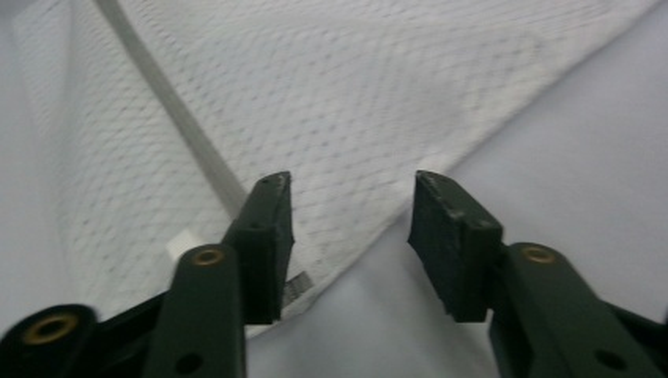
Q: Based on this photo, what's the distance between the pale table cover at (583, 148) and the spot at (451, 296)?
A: approximately 86 mm
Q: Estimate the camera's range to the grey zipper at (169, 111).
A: approximately 174 mm
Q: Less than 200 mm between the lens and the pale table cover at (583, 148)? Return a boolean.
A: true
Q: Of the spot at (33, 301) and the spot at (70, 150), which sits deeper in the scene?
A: the spot at (70, 150)
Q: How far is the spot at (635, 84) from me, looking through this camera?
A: approximately 127 mm
